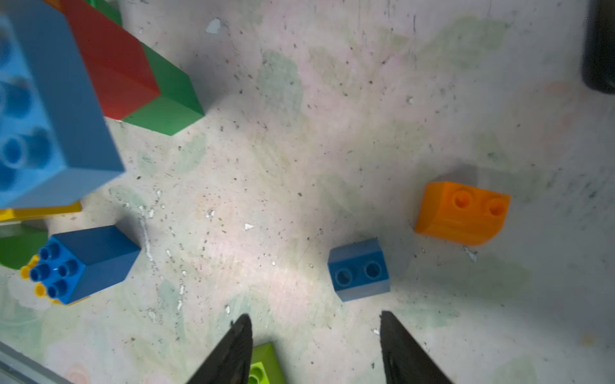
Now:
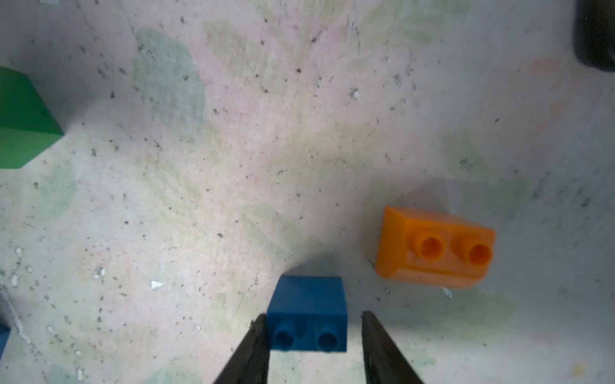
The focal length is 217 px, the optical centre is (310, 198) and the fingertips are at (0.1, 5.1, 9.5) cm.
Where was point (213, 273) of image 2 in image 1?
[291, 222]
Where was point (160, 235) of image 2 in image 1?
[257, 190]
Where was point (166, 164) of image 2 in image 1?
[269, 140]
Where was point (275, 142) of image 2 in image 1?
[348, 130]
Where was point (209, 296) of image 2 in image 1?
[285, 239]
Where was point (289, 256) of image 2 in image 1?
[348, 214]
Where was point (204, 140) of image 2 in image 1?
[298, 126]
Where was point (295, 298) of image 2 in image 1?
[351, 246]
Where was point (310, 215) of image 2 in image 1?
[368, 185]
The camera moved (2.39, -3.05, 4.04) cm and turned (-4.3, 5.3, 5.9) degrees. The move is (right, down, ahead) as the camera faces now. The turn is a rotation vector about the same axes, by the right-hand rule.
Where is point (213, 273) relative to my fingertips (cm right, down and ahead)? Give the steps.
Match in image 1: (291, 222)
Lens distortion: small
Without the rotation = (291, 222) rotated by (4.3, -5.3, -5.9) degrees = (273, 209)
Parallax in y = 209 − 273 = -64 px
Pixels from centre = 209 − 198 = 11 px
Depth = (focal length × move down − pixels from centre × move ahead) ÷ parallax = (217 × (-3.05) − 11 × 4.04) ÷ (-64) = (-661.85 − 44.44) ÷ (-64) = -706.29 ÷ (-64) = 11.0 cm
Right of the camera ≈ -4.9 cm
Down from the camera ≈ 3.5 cm
Offset = (right, down, depth) − fingertips = (-4.9, 3.5, 11.0) − (0.1, 5.1, 9.5) = (-5.0, -1.6, 1.5) cm
Would closing now pinch that exact spot? no
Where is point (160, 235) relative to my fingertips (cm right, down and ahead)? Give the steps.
Match in image 1: (257, 190)
Lens distortion: small
Without the rotation = (257, 190) rotated by (4.3, -5.3, -5.9) degrees = (233, 180)
Parallax in x = 233 − 160 = 73 px
Pixels from centre = 233 − 310 = -77 px
Depth = (focal length × move right − pixels from centre × move ahead) ÷ parallax = (217 × 2.39 − (-77) × 4.04) ÷ 73 = (518.63 − (-311.08)) ÷ 73 = 829.71 ÷ 73 = 11.4 cm
Right of the camera = (x − centre x) × depth ÷ focal length = (160 − 310) × 11.4 ÷ 217 = -7.9 cm
Down from the camera = (y − centre y) × depth ÷ focal length = (235 − 198) × 11.4 ÷ 217 = 1.9 cm
Offset = (right, down, depth) − fingertips = (-7.9, 1.9, 11.4) − (0.1, 5.1, 9.5) = (-8.0, -3.2, 1.9) cm
Would closing now pinch that exact spot? no
